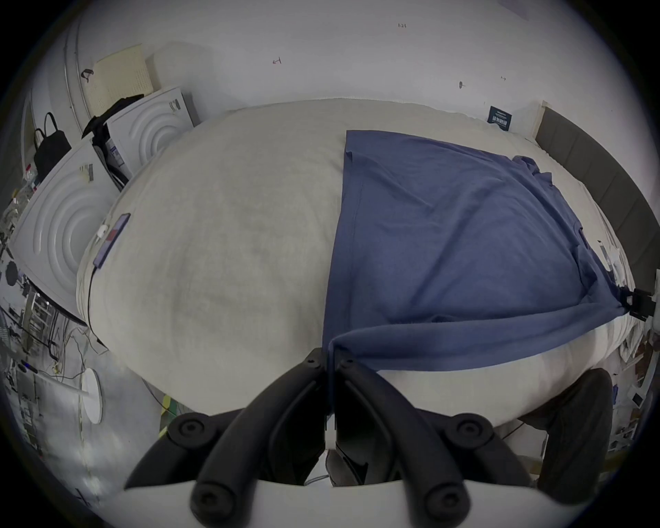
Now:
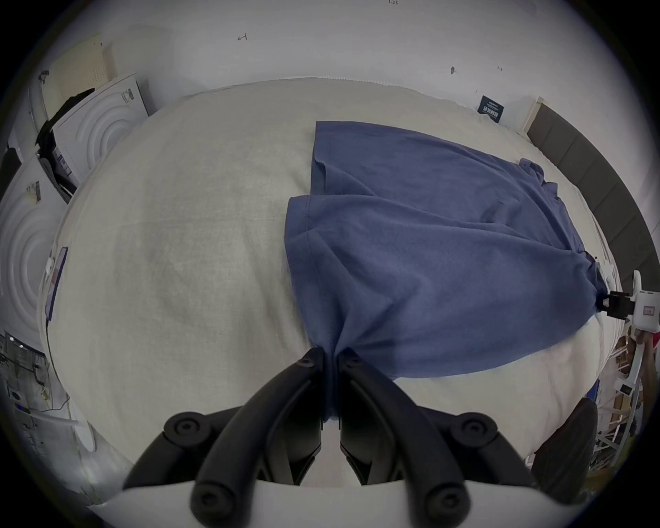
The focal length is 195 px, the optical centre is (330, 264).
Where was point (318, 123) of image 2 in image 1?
[348, 131]
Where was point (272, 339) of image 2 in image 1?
[321, 234]
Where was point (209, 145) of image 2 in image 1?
[268, 144]
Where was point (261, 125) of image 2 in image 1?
[306, 132]
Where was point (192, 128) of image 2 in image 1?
[248, 132]
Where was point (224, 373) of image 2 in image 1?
[285, 255]
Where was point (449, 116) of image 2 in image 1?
[454, 125]
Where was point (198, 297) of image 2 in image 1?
[271, 217]
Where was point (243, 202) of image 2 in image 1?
[301, 173]
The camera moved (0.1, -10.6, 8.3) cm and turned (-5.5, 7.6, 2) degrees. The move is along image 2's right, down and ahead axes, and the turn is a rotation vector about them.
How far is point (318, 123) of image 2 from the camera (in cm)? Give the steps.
Same point in image 1: (348, 131)
Lens distortion: too large to triangulate
Depth ~ 25.3 cm
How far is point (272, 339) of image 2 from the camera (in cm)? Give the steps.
Same point in image 1: (321, 234)
Lens distortion: small
Corrected for the turn = (321, 234) rotated by (5.5, -7.6, -2) degrees = (293, 215)
Shift in y = 215 - 339 = -124 px
Pixels from centre = 215 - 264 = -49 px
Depth = (focal length * move down - pixels from centre * move ahead) / shift = (195 * (-10.6) - (-49) * 8.3) / (-124) = (-2067 - (-406.7)) / (-124) = -1660.3 / (-124) = 13.4 cm
